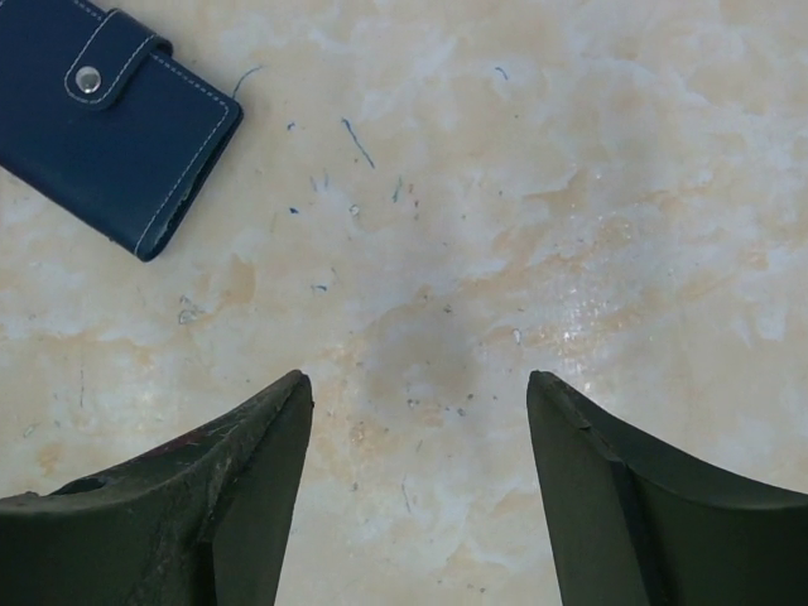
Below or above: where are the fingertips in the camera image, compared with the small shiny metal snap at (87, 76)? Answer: In the camera image, the fingertips are below the small shiny metal snap at (87, 76).
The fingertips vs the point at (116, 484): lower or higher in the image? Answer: The fingertips are higher in the image.
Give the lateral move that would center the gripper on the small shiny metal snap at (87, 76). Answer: The left-right offset of the small shiny metal snap at (87, 76) with respect to the end effector is 132 millimeters left.
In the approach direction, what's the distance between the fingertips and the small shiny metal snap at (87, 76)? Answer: The axial distance from the jaws to the small shiny metal snap at (87, 76) is 125 millimeters.
